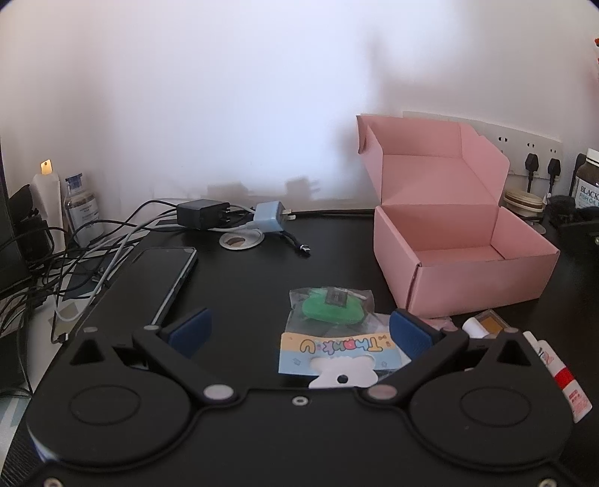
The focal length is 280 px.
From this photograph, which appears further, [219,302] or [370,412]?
[219,302]

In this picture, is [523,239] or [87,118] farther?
[87,118]

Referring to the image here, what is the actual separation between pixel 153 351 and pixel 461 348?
9.2 centimetres

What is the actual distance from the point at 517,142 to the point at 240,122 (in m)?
0.501

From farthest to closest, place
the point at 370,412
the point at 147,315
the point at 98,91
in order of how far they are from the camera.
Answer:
the point at 98,91 > the point at 147,315 > the point at 370,412

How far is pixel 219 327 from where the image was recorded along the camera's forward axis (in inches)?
8.57

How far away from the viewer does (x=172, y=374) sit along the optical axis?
0.061 metres

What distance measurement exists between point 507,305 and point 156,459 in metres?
0.289

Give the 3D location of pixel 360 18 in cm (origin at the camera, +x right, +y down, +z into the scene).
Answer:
(9.1, -33.9, 31.1)

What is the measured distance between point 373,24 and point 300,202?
1.035ft

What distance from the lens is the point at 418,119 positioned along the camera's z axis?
0.350 meters

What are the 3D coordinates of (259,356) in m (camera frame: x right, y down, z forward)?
(-0.029, 0.081, 0.191)

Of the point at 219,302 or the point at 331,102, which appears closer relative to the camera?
the point at 219,302

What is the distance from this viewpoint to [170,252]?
310 millimetres

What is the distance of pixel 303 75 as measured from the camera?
1.170ft

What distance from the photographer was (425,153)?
1.185 ft

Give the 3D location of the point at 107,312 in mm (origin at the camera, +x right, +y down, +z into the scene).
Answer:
(-172, 61, 202)

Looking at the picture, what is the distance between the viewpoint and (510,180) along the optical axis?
41.9 cm

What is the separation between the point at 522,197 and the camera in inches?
14.84

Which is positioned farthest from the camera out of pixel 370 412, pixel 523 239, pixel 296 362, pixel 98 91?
pixel 98 91

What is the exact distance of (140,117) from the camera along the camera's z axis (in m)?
0.371

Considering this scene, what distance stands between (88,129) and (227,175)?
29.3 cm

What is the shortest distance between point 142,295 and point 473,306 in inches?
11.70
